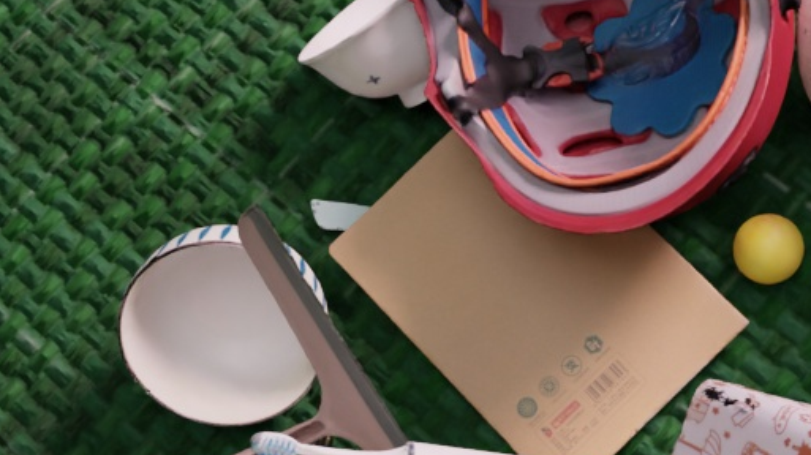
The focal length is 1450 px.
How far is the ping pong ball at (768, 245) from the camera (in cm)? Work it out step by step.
Edges: (767, 213), (767, 286)
Real span ≈ 4.2 cm
Span in the image = 286 - 213 = 73 px
Distance = focal length * real span / span in the image = 1450 * 4.2 / 73 = 83.4 cm
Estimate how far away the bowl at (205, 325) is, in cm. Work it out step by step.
Edges: (172, 238), (267, 421)
Real span ≈ 11.9 cm
Span in the image = sqrt((267 - 172)^2 + (421 - 238)^2) = 206 px
Distance = focal length * real span / span in the image = 1450 * 11.9 / 206 = 83.8 cm
